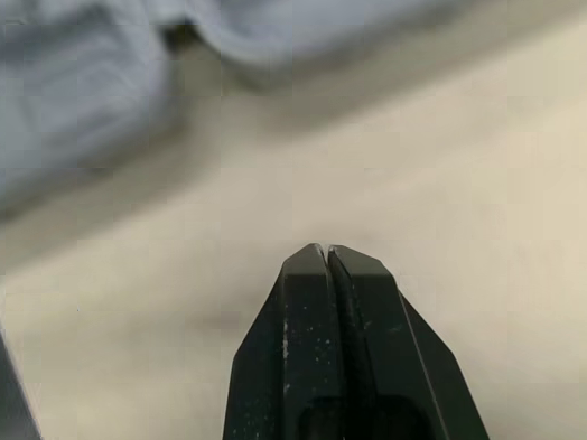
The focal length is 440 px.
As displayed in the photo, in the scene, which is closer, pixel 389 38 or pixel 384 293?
pixel 384 293

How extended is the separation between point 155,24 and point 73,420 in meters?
0.09

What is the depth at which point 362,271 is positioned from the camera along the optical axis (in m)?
0.08

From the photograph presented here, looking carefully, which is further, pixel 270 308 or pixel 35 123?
pixel 35 123

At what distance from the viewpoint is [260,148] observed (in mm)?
108

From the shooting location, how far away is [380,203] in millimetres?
106

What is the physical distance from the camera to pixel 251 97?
10.9cm

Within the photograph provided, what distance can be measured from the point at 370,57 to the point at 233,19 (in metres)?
0.04

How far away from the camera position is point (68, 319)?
10.5cm

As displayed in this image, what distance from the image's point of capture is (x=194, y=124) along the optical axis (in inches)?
4.29

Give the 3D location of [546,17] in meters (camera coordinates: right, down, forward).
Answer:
(0.064, -0.051, 0.110)

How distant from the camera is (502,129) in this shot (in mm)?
108

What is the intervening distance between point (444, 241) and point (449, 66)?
0.04 metres

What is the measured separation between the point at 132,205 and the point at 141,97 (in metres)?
0.03

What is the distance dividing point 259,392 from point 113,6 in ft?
0.27

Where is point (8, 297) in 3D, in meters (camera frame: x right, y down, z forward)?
(-0.070, 0.019, 0.106)

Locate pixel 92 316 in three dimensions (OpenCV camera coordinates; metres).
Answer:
(-0.049, 0.023, 0.105)

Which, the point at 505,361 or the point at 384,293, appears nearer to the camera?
the point at 384,293

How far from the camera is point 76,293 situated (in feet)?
0.35

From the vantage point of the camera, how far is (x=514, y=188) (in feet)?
0.35

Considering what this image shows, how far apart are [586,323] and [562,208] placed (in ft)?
0.09
